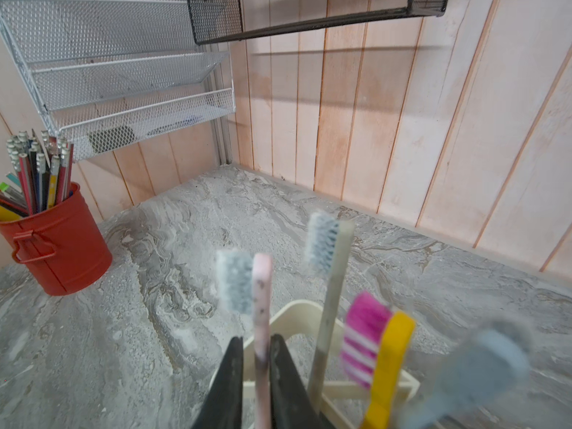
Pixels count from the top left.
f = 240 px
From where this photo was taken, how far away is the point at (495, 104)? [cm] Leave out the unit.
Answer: 33
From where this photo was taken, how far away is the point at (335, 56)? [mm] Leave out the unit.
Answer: 421
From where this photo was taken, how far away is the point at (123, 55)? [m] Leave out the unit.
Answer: 0.39
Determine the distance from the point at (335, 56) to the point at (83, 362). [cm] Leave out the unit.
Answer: 53
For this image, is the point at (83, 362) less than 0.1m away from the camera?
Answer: No
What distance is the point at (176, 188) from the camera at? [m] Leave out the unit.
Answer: 0.55
